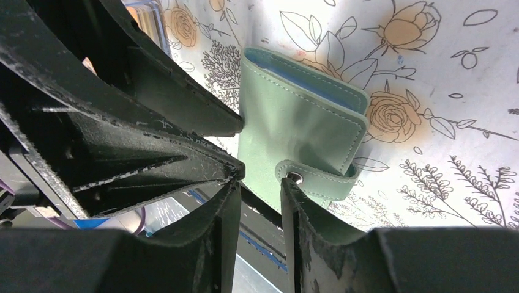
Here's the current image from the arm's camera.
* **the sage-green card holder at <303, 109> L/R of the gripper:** right
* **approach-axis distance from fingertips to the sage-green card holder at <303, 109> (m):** 0.015
